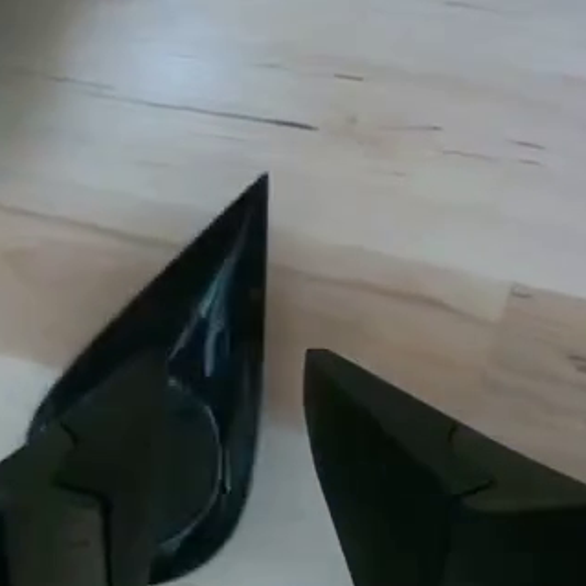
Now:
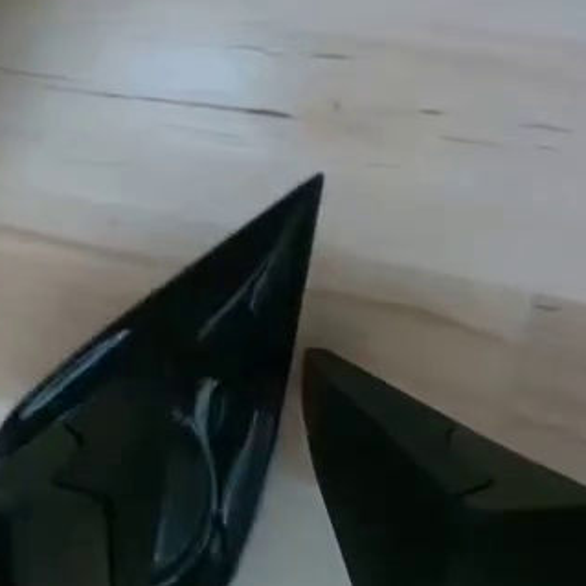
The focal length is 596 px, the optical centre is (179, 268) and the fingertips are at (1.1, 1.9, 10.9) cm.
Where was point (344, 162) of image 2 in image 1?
[356, 169]
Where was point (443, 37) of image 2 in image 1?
[444, 65]
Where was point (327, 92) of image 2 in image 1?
[345, 108]
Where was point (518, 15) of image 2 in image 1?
[510, 50]
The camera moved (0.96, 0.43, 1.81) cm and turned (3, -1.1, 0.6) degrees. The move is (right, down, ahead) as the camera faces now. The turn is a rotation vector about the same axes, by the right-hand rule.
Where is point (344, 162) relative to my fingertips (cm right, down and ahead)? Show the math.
In image 1: (356, 169)
Lens distortion: small
Corrected for the turn = (356, 169) rotated by (-3, 1.1, -0.6) degrees = (366, 198)
Parallax in y = 198 - 162 = 36 px
Pixels from centre = 198 - 268 = -70 px
Depth = (focal length * move down - pixels from centre * move ahead) / parallax = (596 * 0.43 - (-70) * 1.81) / 36 = (256.28 - (-126.7)) / 36 = 382.98 / 36 = 10.6 cm
Right of the camera = (x - centre x) * depth / focal length = (344 - 179) * 10.6 / 596 = 2.9 cm
Down from the camera = (y - centre y) * depth / focal length = (162 - 268) * 10.6 / 596 = -1.9 cm
Offset = (right, down, depth) - fingertips = (2.9, -1.9, 10.6) - (1.1, 1.9, 10.9) = (1.8, -3.8, -0.3) cm
Between the fingers? no
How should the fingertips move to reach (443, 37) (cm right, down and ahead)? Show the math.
In image 1: (444, 65)
Lens distortion: small
Corrected for the turn = (444, 65) rotated by (-3, 1.1, -0.6) degrees = (451, 95)
Parallax in y = 95 - 37 = 58 px
Pixels from centre = 95 - 268 = -173 px
Depth = (focal length * move down - pixels from centre * move ahead) / parallax = (596 * 0.43 - (-173) * 1.81) / 58 = (256.28 - (-313.13)) / 58 = 569.41 / 58 = 9.8 cm
Right of the camera = (x - centre x) * depth / focal length = (443 - 179) * 9.8 / 596 = 4.3 cm
Down from the camera = (y - centre y) * depth / focal length = (37 - 268) * 9.8 / 596 = -3.8 cm
Offset = (right, down, depth) - fingertips = (4.3, -3.8, 9.8) - (1.1, 1.9, 10.9) = (3.2, -5.7, -1.1) cm
Between the fingers? no
